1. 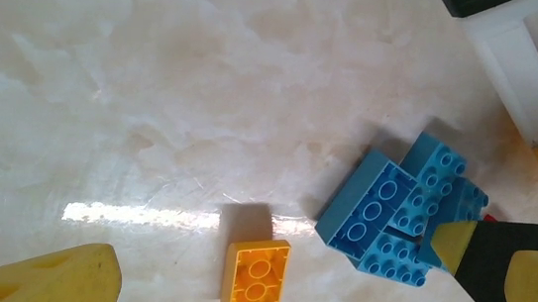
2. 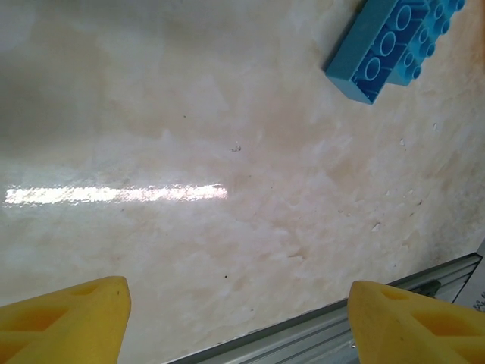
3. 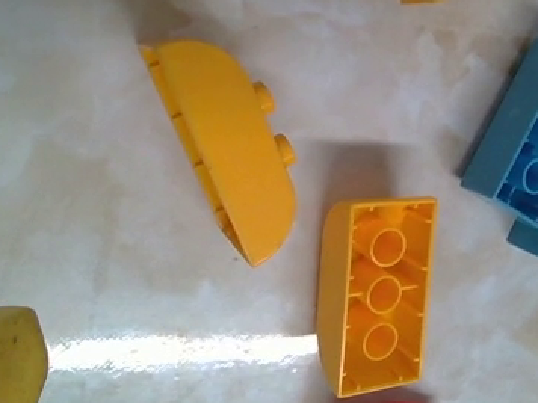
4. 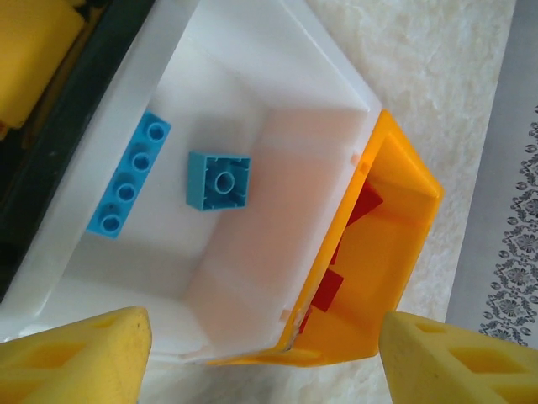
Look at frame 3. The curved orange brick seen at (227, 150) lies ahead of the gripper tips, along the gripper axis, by 6.4 cm.
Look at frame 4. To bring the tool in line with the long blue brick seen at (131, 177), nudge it left.
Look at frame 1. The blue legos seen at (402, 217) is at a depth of 24.9 cm.
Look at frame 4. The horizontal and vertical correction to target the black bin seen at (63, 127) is 5.5 cm left and 5.2 cm up.
